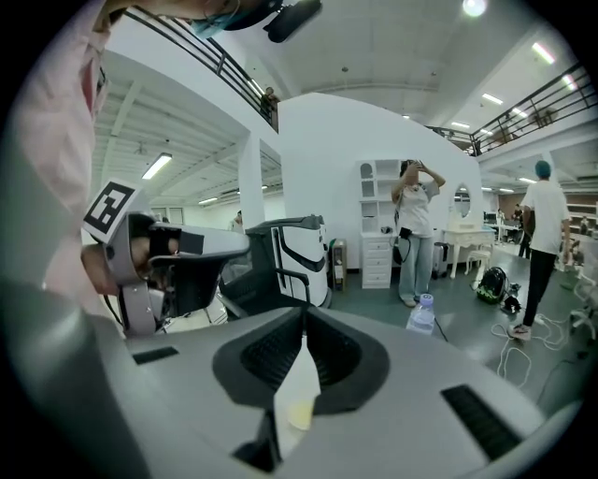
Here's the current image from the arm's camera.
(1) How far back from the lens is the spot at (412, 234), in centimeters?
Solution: 118.7
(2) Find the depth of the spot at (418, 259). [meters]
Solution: 1.255
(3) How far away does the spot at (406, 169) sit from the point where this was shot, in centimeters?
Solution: 115.6
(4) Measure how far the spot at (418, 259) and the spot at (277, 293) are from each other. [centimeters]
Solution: 146.0
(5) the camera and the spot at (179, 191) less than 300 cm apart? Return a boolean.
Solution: false
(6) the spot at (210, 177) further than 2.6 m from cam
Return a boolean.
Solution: true
